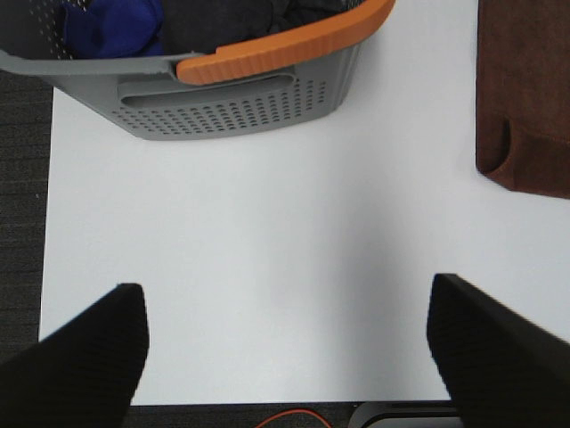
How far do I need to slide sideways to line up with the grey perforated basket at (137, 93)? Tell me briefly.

For the grey perforated basket at (137, 93): 9.1 cm to the left.

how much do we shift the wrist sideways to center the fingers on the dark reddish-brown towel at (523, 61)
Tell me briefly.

About 24.3 cm to the right, I think.

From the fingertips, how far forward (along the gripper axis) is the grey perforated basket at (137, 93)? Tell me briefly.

Estimated 18.9 cm.

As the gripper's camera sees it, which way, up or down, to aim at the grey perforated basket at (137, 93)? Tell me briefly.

Up, in its own frame.

